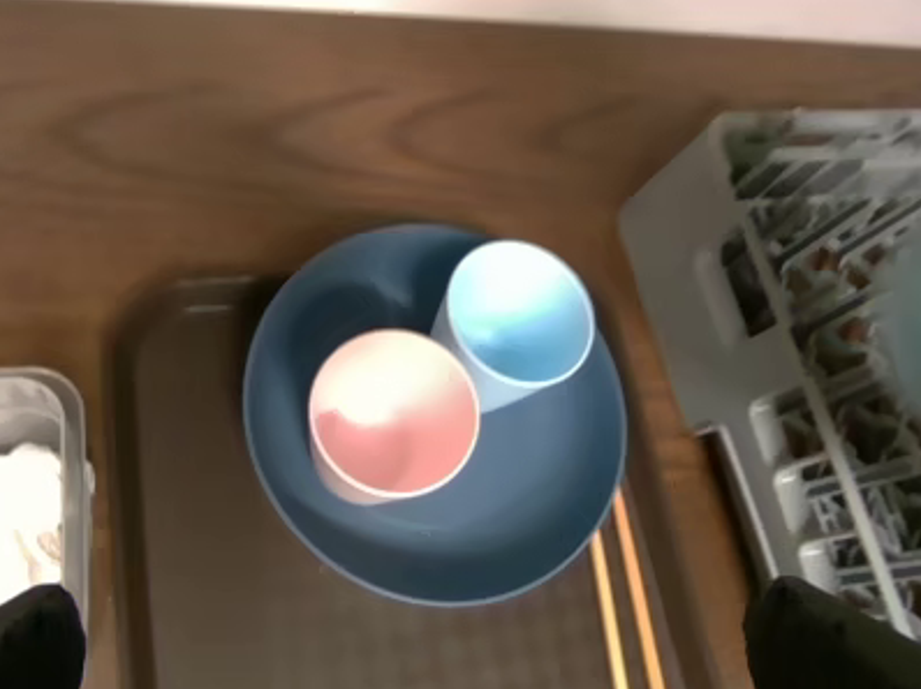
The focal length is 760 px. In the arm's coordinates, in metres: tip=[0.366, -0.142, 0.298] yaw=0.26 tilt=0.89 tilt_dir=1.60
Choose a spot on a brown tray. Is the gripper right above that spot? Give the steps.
Brown tray: pixel (290, 673)
Spot straight below the gripper: (243, 656)
Gap right in the image: about 0.023 m
Gap up in the image: about -0.007 m
Image right, in the arm's axes = (cos(yaw), sin(yaw)) = (cos(0.26), sin(0.26)) = (0.966, 0.257)
Image up, in the arm's axes = (-sin(yaw), cos(yaw)) = (-0.257, 0.966)
Move = gap right * image right + gap up * image up = 0.023 * (0.966, 0.257) + (-0.007) * (-0.257, 0.966) = (0.024, -0.001) m
New position = tip + move = (0.366, -0.142) + (0.024, -0.001) = (0.390, -0.143) m
Distance to move = sqrt(0.024^2 + (-0.001)^2) = 0.024 m
Lined up (within 0.02 m)? 0.024 >= 0.02, so no
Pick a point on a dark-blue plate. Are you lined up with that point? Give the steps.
Dark-blue plate: pixel (461, 546)
Spot straight below the gripper: (243, 656)
Gap right in the image: about 0.107 m
Gap up in the image: about 0.057 m
Image right, in the arm's axes = (cos(yaw), sin(yaw)) = (cos(0.26), sin(0.26)) = (0.966, 0.257)
Image up, in the arm's axes = (-sin(yaw), cos(yaw)) = (-0.257, 0.966)
Move = gap right * image right + gap up * image up = 0.107 * (0.966, 0.257) + 0.057 * (-0.257, 0.966) = (0.089, 0.083) m
New position = tip + move = (0.366, -0.142) + (0.089, 0.083) = (0.455, -0.059) m
Distance to move = sqrt(0.089^2 + 0.083^2) = 0.122 m
Lined up (within 0.02 m)? 0.122 >= 0.02, so no
